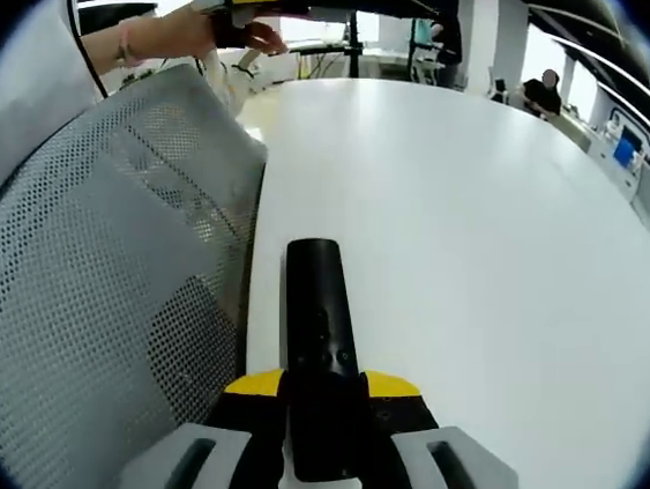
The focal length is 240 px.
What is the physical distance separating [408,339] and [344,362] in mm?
53

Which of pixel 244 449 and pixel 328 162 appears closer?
pixel 244 449

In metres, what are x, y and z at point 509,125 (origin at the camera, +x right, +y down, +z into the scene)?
(0.486, -0.317, 0.446)

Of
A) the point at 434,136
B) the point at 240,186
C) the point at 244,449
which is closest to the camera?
the point at 244,449

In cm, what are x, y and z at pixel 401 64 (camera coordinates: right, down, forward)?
(62.4, -147.0, 151.3)

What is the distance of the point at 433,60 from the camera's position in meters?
1.473

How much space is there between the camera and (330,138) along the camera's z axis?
319 millimetres

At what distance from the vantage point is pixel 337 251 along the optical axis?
6.46 inches

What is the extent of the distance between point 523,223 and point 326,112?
36.1cm

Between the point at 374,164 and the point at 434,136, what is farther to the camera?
the point at 434,136

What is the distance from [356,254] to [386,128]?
0.845ft

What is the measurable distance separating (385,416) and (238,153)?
0.273m

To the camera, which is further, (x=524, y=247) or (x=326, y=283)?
(x=524, y=247)

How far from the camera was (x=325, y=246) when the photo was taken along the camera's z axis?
0.153 metres

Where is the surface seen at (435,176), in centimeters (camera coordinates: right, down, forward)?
(12.9, -8.0, 25.6)

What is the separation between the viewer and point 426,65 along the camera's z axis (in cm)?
151.1

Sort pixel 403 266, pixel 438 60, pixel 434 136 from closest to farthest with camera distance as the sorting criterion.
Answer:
pixel 403 266 → pixel 434 136 → pixel 438 60

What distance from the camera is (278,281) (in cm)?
17.0

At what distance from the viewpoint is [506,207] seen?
224mm

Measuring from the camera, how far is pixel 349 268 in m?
0.176

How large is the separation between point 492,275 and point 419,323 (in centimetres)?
8.3

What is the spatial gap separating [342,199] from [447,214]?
0.104 m

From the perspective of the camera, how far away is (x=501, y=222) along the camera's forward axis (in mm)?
207
